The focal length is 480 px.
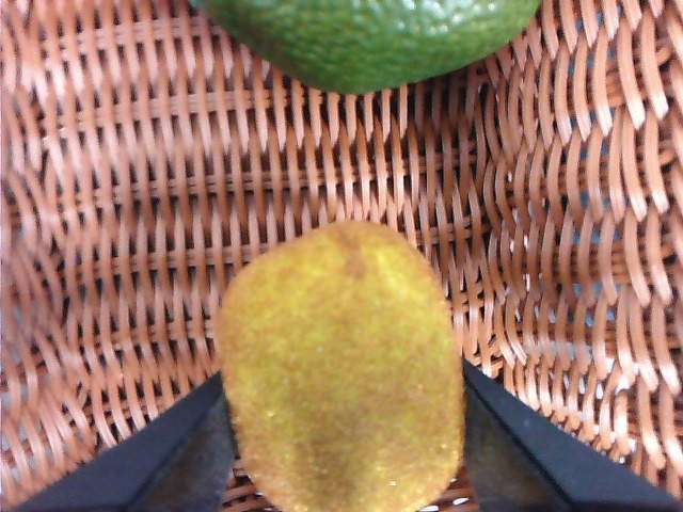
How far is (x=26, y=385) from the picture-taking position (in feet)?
0.437

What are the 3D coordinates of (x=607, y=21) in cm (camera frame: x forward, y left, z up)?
(10.7, -5.7, 5.2)

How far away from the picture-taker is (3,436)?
126mm

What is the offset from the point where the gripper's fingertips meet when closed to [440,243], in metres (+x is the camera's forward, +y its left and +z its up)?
(0.027, -0.027, 0.034)

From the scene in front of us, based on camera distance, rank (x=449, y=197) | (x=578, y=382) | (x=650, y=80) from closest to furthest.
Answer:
(x=650, y=80)
(x=578, y=382)
(x=449, y=197)

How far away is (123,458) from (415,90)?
12.0 centimetres

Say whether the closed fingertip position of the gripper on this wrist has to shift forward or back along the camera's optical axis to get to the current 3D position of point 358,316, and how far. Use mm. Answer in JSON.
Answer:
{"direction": "back", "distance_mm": 20}

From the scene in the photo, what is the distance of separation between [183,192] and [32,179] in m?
0.040

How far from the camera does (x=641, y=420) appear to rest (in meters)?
0.112

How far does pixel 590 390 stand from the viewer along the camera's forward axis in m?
0.125

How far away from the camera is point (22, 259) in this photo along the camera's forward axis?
134 mm

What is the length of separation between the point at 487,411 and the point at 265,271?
5.5 centimetres

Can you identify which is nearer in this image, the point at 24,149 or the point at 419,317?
the point at 419,317

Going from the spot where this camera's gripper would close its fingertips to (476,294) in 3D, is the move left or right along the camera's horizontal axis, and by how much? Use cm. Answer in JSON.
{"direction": "right", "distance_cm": 3.9}

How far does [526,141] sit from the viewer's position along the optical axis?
0.132 meters

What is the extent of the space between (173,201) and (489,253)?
97mm

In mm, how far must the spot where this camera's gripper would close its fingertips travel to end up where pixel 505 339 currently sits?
56

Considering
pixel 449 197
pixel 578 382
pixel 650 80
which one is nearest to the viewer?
pixel 650 80

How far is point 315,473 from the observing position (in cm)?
10.4

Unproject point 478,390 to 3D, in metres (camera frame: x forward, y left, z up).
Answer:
(0.102, -0.027, -0.028)

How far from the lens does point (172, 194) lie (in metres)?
0.144

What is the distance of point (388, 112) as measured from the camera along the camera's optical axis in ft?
0.473

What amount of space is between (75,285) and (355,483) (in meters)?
0.099

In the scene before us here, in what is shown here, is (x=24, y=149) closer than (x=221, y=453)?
No

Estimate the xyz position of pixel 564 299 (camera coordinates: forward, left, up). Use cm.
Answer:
(12.9, -5.7, -1.1)

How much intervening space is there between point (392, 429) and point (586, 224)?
68 millimetres

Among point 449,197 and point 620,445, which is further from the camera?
point 449,197
